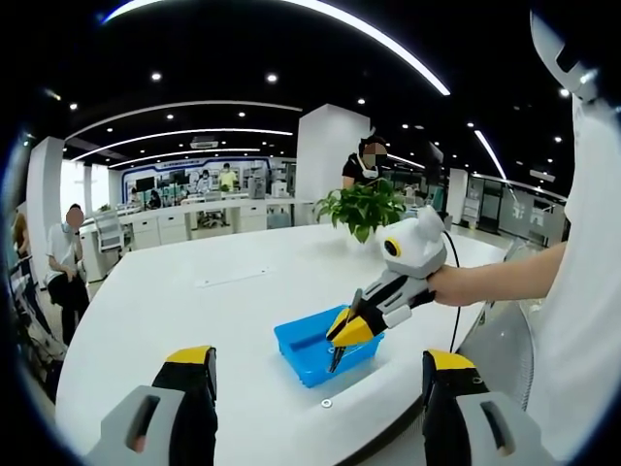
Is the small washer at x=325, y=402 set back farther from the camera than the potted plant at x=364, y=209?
no
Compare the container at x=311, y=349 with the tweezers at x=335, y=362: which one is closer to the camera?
the tweezers
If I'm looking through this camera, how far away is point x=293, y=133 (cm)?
~485.9 cm
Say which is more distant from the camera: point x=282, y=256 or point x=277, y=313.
point x=282, y=256
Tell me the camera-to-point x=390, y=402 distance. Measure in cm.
~24.5 cm
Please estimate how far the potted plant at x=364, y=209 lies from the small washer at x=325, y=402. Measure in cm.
~66.1 cm
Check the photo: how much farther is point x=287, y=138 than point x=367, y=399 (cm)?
~473.2 cm
